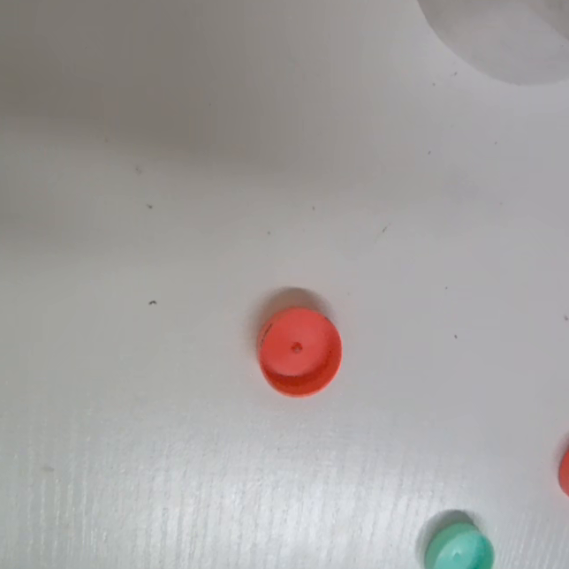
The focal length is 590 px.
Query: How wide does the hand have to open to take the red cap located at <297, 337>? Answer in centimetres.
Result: I'd put it at 2.6 centimetres.
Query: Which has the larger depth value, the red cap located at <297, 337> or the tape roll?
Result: The red cap, by depth.
